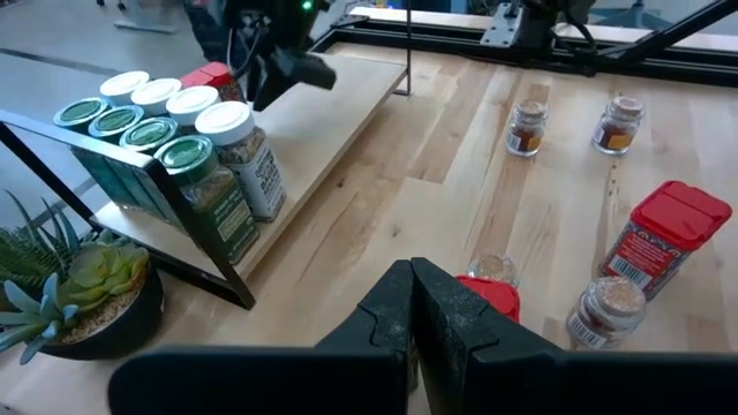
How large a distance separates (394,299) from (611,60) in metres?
0.67

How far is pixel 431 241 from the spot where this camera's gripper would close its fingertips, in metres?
0.28

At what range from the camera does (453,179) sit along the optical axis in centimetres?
44.7

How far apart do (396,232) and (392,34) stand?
490 millimetres

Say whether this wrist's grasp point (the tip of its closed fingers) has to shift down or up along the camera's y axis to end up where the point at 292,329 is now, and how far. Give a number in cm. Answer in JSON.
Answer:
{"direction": "down", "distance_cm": 8.7}

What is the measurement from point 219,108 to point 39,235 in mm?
177

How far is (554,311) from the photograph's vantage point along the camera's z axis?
1.064ft

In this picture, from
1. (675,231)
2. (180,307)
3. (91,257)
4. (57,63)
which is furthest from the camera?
(57,63)

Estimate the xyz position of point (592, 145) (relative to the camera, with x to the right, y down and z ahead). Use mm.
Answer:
(278, -82, 468)

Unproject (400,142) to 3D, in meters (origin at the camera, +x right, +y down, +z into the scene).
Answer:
(0.039, -0.092, 0.504)

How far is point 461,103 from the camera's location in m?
0.56

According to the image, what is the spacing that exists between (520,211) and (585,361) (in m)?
0.40

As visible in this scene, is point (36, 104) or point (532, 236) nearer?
point (532, 236)

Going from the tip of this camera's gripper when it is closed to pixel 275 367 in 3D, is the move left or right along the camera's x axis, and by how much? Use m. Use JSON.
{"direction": "left", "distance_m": 0.019}

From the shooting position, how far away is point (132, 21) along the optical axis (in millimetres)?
3555

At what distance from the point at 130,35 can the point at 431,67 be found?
3753mm

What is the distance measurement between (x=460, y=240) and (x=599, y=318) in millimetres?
145

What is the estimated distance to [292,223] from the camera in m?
0.42

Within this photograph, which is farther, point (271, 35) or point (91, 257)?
point (271, 35)

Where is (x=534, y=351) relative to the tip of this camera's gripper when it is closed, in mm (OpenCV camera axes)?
(14, 2, -54)

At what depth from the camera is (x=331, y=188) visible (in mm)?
454

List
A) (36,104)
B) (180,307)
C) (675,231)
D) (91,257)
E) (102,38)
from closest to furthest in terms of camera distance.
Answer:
(675,231) → (91,257) → (180,307) → (36,104) → (102,38)

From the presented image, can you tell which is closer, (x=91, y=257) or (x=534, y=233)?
(x=91, y=257)

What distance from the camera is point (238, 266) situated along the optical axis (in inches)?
12.98

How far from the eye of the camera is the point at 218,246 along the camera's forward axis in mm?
286

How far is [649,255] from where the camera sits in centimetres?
28.9

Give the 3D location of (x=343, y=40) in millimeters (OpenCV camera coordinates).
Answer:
(-58, -344, 754)
